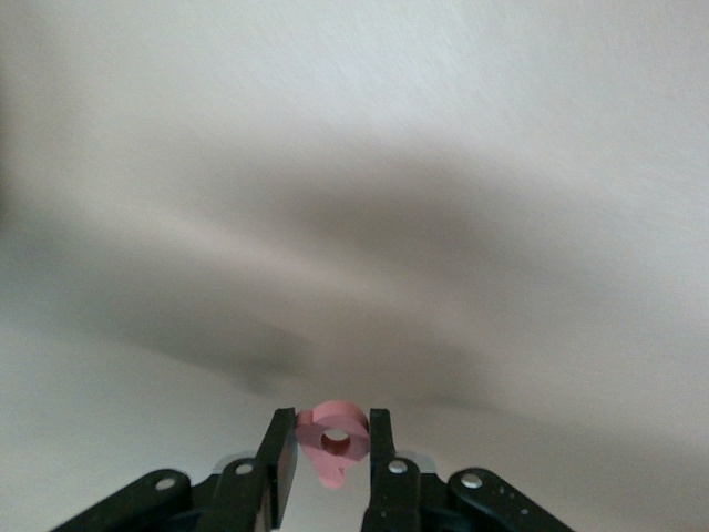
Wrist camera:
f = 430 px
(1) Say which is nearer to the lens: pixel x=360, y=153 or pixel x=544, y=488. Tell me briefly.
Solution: That would be pixel x=360, y=153.
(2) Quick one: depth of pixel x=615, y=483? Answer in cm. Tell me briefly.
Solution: Roughly 21.0 centimeters from the viewpoint.
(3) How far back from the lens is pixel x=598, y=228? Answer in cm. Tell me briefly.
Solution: Looks like 17.0 centimeters.
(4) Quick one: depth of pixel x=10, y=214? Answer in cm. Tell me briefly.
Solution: The camera is 18.5 centimeters from pixel x=10, y=214.
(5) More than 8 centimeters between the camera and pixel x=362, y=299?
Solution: Yes.
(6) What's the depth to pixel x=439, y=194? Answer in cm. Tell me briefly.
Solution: 17.0 centimeters.
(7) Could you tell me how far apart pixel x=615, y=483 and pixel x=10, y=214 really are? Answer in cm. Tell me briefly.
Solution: It comes to 30.8 centimeters.
